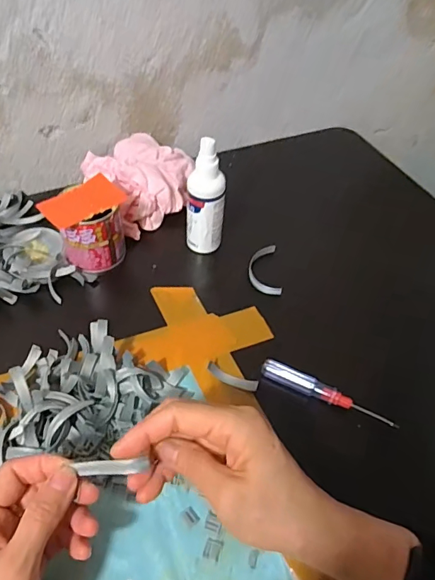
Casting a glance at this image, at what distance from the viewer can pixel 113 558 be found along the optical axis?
0.30m

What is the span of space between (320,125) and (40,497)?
0.64 meters

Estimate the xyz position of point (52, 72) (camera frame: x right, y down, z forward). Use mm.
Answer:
(-180, -234, 487)

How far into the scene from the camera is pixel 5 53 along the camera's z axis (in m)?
0.46

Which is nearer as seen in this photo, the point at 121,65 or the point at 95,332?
the point at 95,332

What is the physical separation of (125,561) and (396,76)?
0.73 meters

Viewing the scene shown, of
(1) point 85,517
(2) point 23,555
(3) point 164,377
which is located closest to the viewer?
(2) point 23,555

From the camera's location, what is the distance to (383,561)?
252mm

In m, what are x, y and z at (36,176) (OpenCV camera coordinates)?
(-0.227, -0.140, 0.556)

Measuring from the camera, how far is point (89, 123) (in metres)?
0.54

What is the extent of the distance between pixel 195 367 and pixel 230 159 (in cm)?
34.0

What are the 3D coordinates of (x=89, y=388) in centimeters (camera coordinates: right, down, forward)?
(-10.9, 8.4, 37.3)

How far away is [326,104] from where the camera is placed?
67.9 cm

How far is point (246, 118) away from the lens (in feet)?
2.10

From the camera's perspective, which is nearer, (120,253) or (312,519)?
(312,519)

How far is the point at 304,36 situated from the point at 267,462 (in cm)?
54.4

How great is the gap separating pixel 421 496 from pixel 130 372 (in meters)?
0.47

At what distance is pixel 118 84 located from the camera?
0.53 m

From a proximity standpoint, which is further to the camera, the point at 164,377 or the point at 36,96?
the point at 36,96

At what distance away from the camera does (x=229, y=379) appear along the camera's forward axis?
399 millimetres

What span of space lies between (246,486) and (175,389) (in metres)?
0.15

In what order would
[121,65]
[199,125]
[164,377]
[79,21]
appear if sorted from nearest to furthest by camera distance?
[164,377] → [79,21] → [121,65] → [199,125]

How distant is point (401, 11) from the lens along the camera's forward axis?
0.62 m
